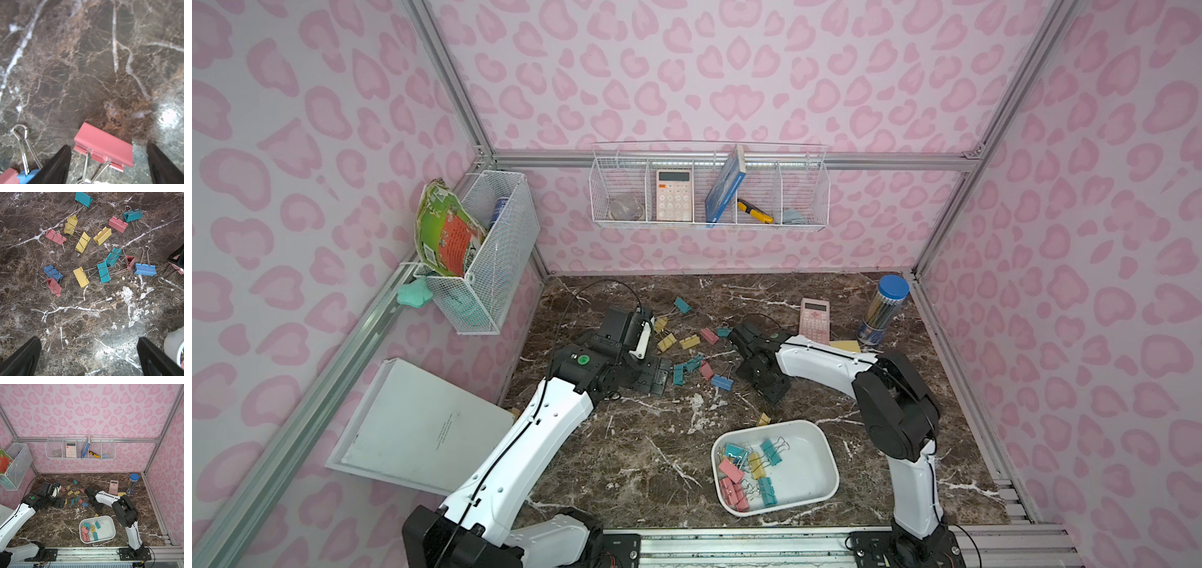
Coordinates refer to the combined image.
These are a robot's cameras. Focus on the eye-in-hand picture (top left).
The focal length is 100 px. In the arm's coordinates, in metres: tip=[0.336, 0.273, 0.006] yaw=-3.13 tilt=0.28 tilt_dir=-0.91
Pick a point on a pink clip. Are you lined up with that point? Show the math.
Pink clip: pixel (101, 138)
Spot straight below the gripper: (108, 151)
Error right in the picture ~ -0.006 m
Error up in the picture ~ 0.012 m
Picture right, in the arm's axes = (cos(yaw), sin(yaw)) = (cos(-3.13), sin(-3.13)) = (-1.000, -0.012)
Picture up, in the arm's axes = (-sin(yaw), cos(yaw)) = (0.012, -1.000)
Move = error right * picture right + error up * picture up = -0.006 * (-1.000, -0.012) + 0.012 * (0.012, -1.000) = (0.006, -0.012) m
Goal = tip + move = (0.336, 0.273) + (0.006, -0.012) = (0.342, 0.261) m
Length of the move = sqrt(0.006**2 + (-0.012)**2) = 0.013 m
Lined up (within 0.02 m)? 0.013 < 0.02, so yes
